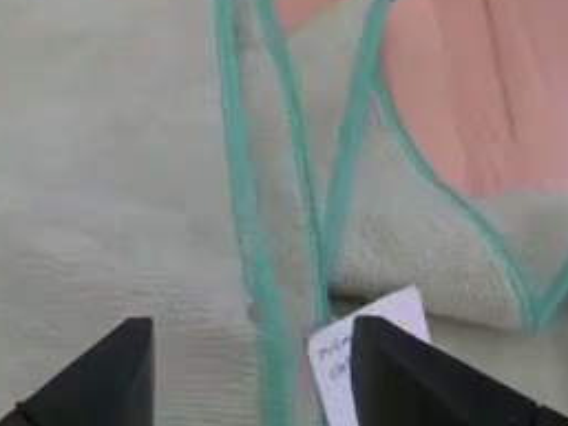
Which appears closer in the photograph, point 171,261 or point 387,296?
point 171,261

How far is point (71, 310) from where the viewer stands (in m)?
0.190

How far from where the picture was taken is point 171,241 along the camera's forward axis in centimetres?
21.4

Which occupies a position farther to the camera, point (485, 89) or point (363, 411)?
point (485, 89)

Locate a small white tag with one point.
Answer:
(337, 367)

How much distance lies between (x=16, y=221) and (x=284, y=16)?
0.148m

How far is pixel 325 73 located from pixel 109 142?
8.8cm

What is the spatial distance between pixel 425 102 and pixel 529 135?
44 millimetres

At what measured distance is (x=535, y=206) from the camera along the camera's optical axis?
0.852ft

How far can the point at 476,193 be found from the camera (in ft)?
0.924

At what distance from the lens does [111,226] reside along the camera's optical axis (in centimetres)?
21.1

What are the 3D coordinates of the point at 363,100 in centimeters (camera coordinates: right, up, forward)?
(2.9, 4.2, 27.7)

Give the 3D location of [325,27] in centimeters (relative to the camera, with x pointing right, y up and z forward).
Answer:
(1.5, 7.2, 28.3)

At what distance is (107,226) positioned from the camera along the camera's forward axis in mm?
210

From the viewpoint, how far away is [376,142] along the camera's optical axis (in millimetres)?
271

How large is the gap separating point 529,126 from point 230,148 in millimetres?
133

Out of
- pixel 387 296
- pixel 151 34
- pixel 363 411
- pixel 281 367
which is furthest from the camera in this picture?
pixel 151 34

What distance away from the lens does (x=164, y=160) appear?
23.2cm
